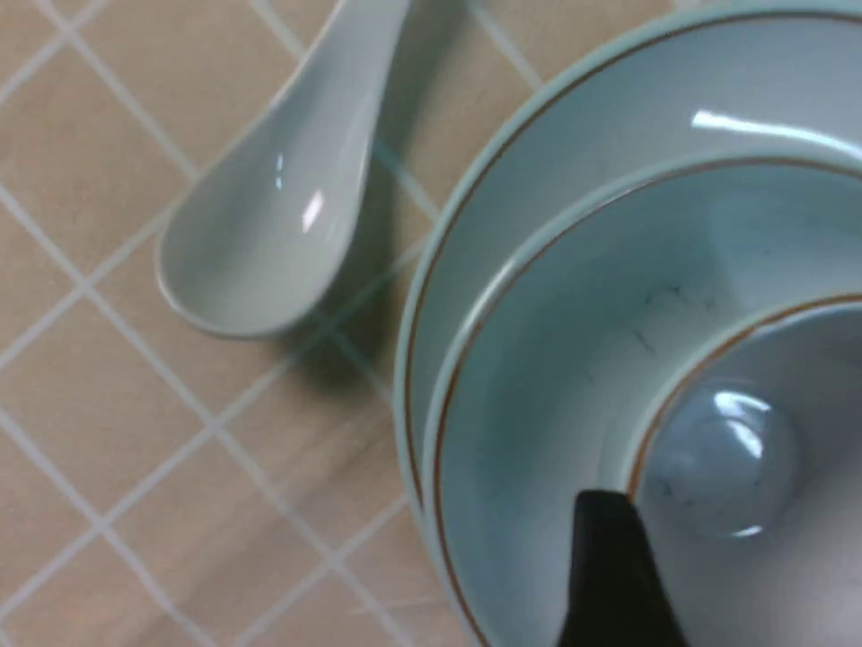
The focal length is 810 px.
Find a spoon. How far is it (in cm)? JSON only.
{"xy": [254, 241], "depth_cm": 19.9}
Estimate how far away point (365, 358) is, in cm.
20.9
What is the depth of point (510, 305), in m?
0.17
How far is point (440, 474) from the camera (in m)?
0.19
